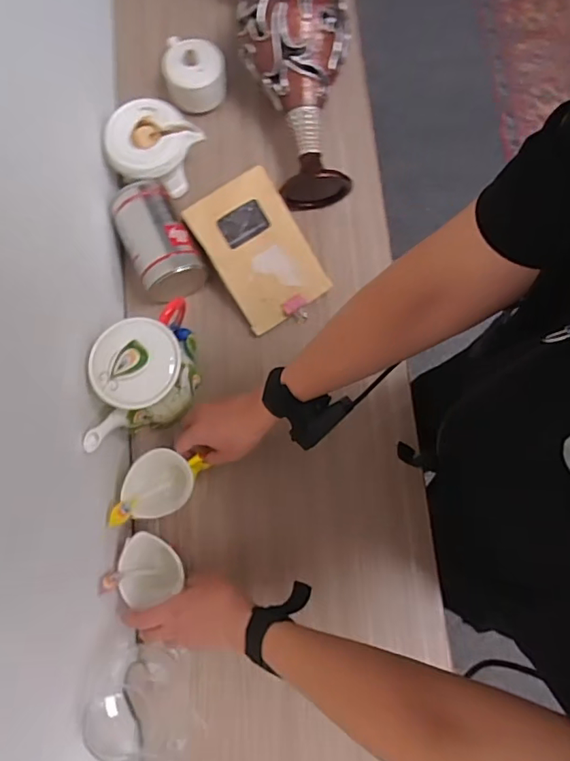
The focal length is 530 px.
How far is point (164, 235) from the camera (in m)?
0.698
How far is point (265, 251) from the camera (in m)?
0.722
